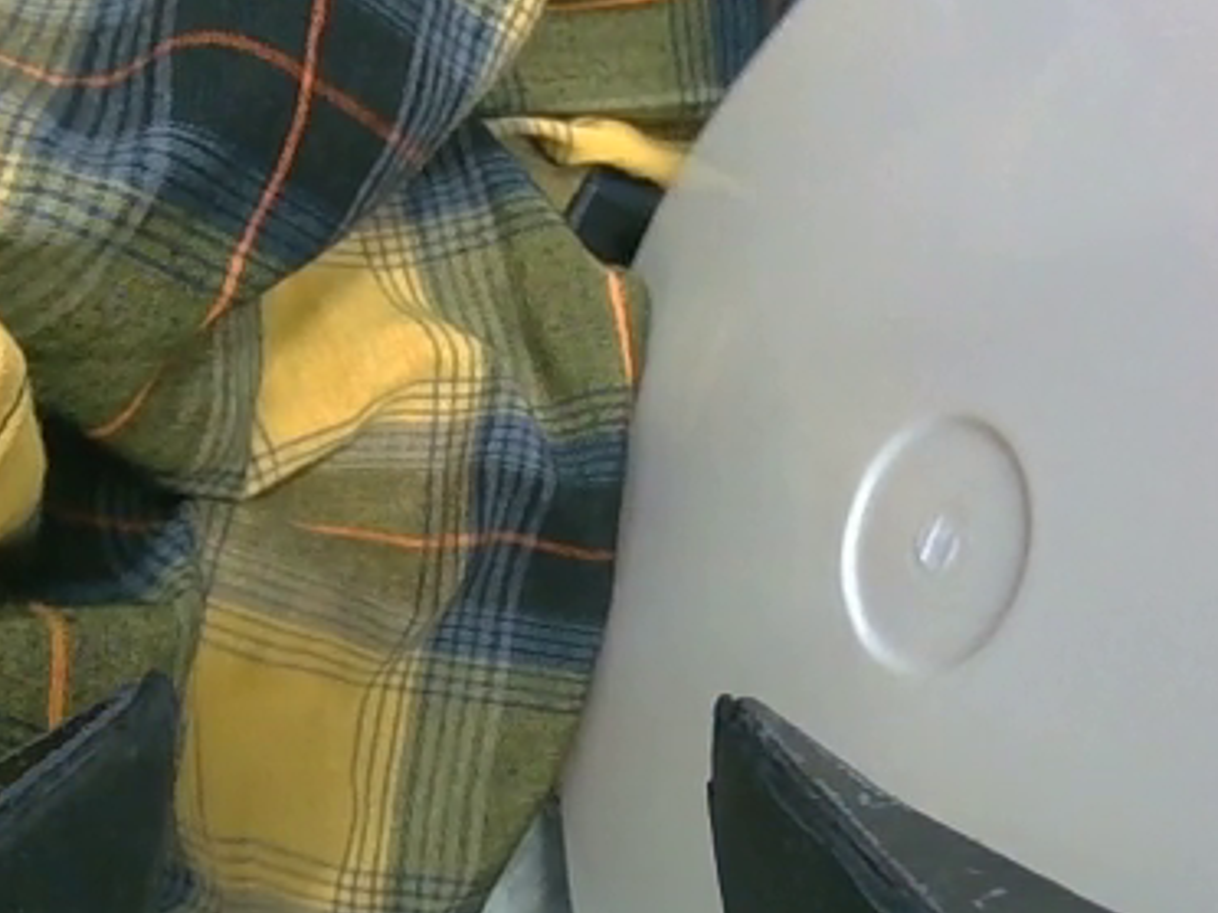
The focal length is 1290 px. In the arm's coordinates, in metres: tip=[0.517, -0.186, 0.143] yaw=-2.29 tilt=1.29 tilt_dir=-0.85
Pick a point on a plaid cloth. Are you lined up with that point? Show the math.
Plaid cloth: pixel (18, 273)
Where the gripper would land if lowered vertically: (259, 826)
Gap right in the image ≈ -0.053 m
Gap up in the image ≈ 0.052 m
Image right, in the arm's axes = (cos(yaw), sin(yaw)) = (cos(-2.29), sin(-2.29)) = (-0.659, -0.752)
Image up, in the arm's axes = (-sin(yaw), cos(yaw)) = (0.752, -0.659)
Move = gap right × image right + gap up × image up = -0.053 × (-0.659, -0.752) + 0.052 × (0.752, -0.659) = (0.074, 0.006) m
New position = tip + move = (0.517, -0.186) + (0.074, 0.006) = (0.591, -0.180) m
Distance to move = √(0.074² + 0.006²) = 0.074 m
Lined up (within 0.02 m)? 0.074 ≥ 0.02, so no
